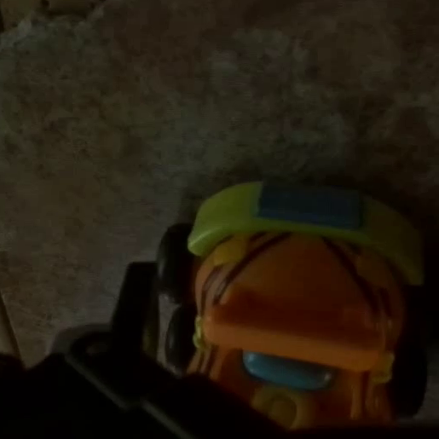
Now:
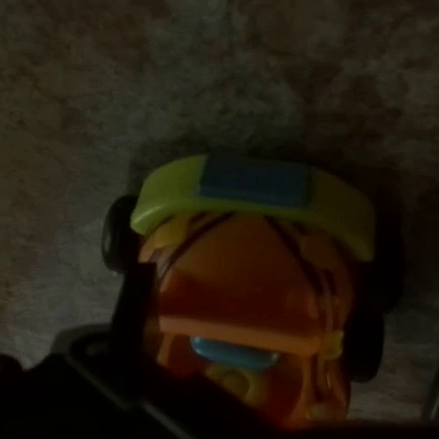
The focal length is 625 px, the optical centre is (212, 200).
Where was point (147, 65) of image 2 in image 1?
[209, 96]
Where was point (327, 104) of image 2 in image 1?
[378, 135]
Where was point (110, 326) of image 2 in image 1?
on the gripper
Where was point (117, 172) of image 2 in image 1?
[170, 201]
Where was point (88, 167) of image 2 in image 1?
[143, 196]
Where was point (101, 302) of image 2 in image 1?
hidden
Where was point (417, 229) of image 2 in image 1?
out of view
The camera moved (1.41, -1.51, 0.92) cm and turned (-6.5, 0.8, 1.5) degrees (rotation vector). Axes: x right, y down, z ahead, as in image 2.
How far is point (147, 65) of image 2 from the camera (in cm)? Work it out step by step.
In image 1: (209, 96)
Lens distortion: small
Corrected for the turn = (209, 96) rotated by (6.5, -0.8, -1.5) degrees = (196, 22)
Disparity in x = 196 − 147 = 49 px
Pixels from centre = 196 − 212 = -16 px
Depth = (focal length × move right − pixels from centre × move ahead) ÷ disparity = (625 × 1.41 − (-16) × 0.92) ÷ 49 = (881.25 − (-14.72)) ÷ 49 = 895.97 ÷ 49 = 18.3 cm
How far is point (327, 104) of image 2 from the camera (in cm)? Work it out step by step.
In image 1: (378, 135)
Lens distortion: small
Corrected for the turn = (378, 135) rotated by (6.5, -0.8, -1.5) degrees = (369, 58)
Disparity in y = 58 − 104 = -46 px
Pixels from centre = 58 − 200 = -142 px
Depth = (focal length × move down − pixels from centre × move ahead) ÷ disparity = (625 × (-1.51) − (-142) × 0.92) ÷ (-46) = (-943.75 − (-130.64)) ÷ (-46) = -813.11 ÷ (-46) = 17.7 cm
